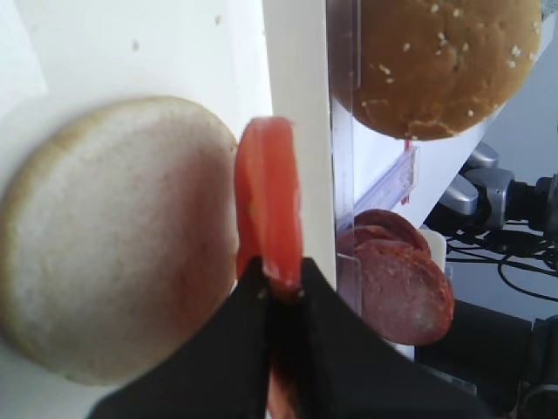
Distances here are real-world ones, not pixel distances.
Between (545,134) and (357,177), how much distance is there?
4.185ft

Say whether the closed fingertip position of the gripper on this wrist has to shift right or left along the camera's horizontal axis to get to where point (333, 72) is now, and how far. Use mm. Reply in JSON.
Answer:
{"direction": "right", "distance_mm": 21}

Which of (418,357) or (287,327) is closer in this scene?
(287,327)

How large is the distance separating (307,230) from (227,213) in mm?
67

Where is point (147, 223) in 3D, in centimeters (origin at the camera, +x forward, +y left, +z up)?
(12.4, 3.8, -1.0)

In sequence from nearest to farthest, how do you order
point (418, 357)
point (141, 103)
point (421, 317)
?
point (141, 103) → point (421, 317) → point (418, 357)

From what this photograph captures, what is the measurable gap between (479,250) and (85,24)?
1070mm

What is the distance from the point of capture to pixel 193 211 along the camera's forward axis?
0.457 ft

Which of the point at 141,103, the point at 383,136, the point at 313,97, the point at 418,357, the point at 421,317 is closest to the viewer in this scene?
the point at 141,103

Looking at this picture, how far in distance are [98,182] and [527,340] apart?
397mm

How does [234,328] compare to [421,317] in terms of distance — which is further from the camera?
[421,317]

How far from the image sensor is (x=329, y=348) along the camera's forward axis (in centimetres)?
7.2

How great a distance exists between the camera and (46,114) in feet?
0.349

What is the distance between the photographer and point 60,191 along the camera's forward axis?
10.1 centimetres

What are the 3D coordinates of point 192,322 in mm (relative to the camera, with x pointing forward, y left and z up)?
(148, 30, -46)

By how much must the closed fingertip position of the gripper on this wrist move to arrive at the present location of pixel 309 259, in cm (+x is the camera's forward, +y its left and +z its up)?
(-0.6, -0.7, 0.9)

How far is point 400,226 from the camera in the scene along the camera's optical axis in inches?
9.57

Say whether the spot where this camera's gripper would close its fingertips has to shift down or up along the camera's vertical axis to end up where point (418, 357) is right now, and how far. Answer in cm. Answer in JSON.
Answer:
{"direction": "down", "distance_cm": 13.1}

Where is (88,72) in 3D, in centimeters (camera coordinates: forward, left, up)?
(11.4, 5.1, 3.1)

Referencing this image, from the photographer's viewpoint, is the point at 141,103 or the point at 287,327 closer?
the point at 287,327

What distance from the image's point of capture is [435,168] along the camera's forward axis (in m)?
0.447

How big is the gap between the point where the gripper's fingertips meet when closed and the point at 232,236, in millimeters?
42

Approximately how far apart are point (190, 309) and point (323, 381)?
93 millimetres

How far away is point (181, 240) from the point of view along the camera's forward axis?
0.448ft

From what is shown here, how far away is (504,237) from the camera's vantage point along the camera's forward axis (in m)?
0.975

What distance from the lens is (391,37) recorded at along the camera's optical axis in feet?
0.557

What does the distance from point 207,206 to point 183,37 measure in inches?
2.18
